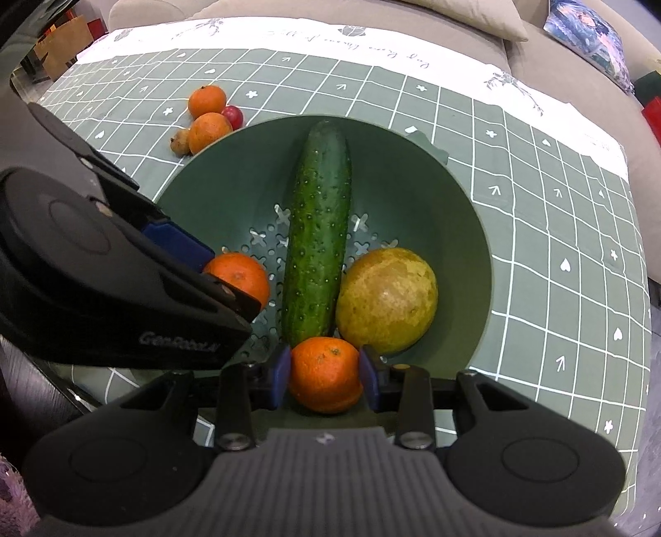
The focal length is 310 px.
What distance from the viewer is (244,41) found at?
0.378 metres

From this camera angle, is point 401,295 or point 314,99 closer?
point 401,295

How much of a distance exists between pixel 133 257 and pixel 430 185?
180mm

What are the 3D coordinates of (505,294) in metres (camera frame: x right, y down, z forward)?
(0.151, 0.013, 0.230)

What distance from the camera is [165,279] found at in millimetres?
76

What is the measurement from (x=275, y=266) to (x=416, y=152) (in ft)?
0.432

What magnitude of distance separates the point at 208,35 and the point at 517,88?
0.543 metres

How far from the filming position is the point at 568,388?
20.1cm

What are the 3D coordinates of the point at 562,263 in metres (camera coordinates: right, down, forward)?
(0.235, -0.016, 0.244)

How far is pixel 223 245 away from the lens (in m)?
0.224

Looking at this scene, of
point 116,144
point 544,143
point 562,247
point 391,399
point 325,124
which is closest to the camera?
point 391,399

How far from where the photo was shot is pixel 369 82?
12.96 inches

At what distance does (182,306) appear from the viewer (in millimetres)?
70

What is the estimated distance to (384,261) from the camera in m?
0.174

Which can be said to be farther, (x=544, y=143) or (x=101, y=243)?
(x=544, y=143)

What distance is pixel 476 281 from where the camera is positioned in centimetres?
15.9

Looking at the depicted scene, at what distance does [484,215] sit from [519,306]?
0.089m
